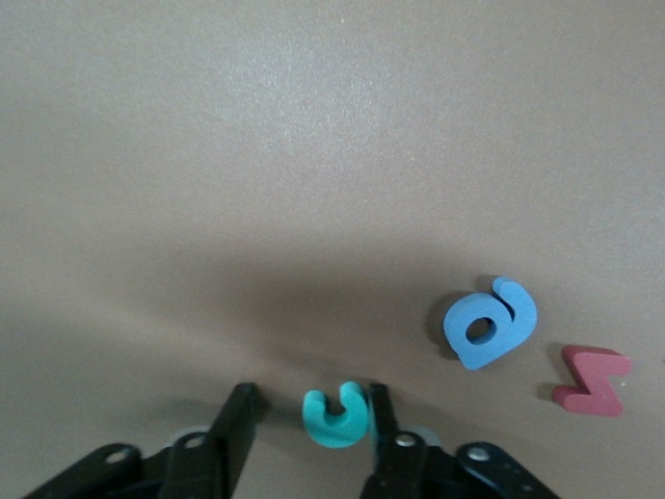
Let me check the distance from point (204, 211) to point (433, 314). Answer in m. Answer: Somewhere around 0.094 meters.
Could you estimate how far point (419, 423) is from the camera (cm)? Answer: Point (419, 423) sits about 16.0 centimeters away.
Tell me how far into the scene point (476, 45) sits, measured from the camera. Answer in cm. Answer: Approximately 13.9 centimeters.
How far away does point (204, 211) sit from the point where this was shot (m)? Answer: Around 0.148 meters.
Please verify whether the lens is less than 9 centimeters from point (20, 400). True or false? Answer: False.
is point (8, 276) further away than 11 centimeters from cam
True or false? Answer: True.
